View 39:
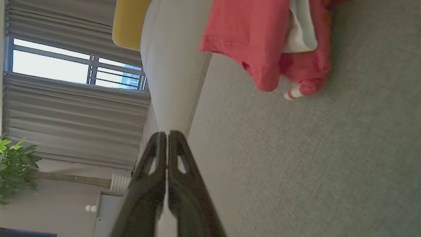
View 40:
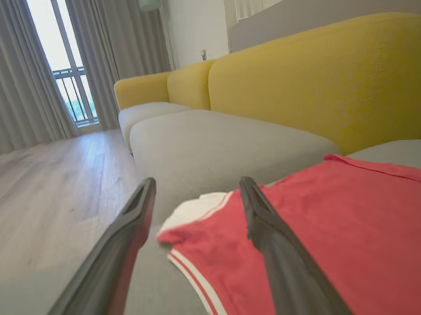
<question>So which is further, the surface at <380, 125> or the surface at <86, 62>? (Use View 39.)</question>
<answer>the surface at <86, 62></answer>
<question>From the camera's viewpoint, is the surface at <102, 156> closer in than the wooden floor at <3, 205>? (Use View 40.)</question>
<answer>no</answer>
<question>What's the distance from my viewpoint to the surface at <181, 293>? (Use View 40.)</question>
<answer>19.7 cm</answer>
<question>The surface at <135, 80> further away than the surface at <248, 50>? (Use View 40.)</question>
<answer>yes</answer>
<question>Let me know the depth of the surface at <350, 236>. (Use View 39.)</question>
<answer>15.1 cm</answer>
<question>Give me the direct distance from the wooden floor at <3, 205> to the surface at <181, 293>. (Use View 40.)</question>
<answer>165.6 cm</answer>
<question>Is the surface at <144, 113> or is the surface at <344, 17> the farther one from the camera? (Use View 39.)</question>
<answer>the surface at <144, 113></answer>
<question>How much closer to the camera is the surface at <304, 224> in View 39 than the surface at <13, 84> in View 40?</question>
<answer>243.8 cm</answer>
